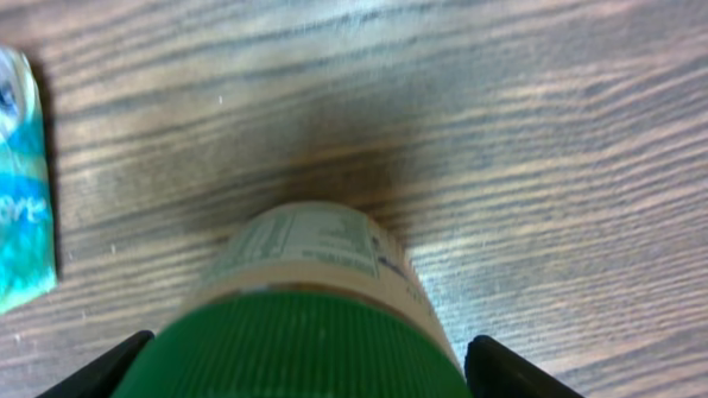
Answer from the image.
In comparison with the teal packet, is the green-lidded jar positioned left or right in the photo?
right
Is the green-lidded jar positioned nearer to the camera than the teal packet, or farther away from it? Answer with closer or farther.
closer
